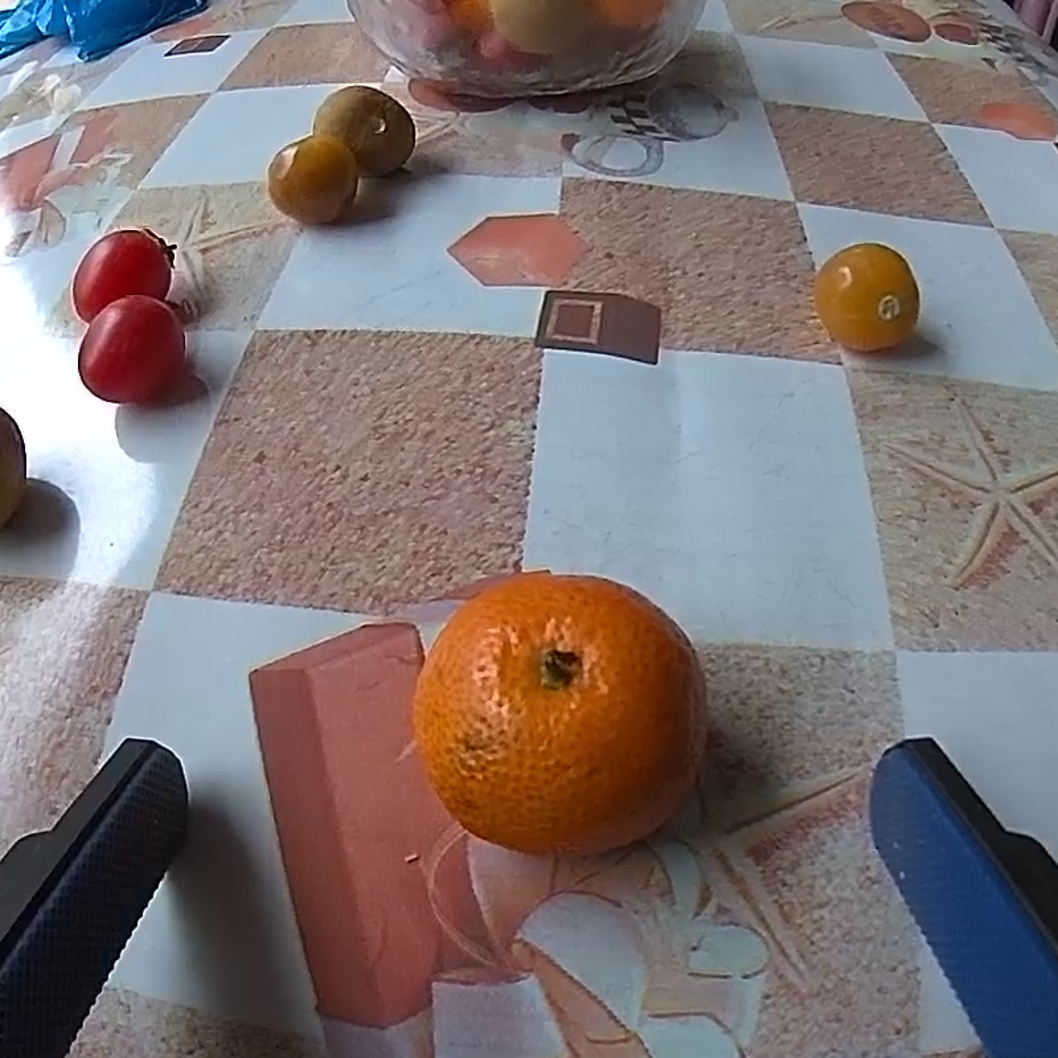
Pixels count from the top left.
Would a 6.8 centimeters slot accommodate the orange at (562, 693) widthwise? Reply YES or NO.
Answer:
YES
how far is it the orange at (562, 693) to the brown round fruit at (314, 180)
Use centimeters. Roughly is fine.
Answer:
15 centimeters
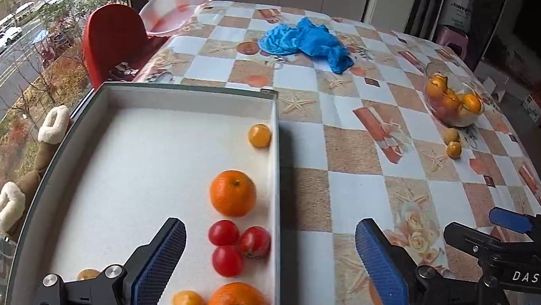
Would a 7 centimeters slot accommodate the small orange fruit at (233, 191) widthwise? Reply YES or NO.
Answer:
YES
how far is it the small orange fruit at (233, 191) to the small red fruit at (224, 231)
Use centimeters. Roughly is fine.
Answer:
3 centimeters
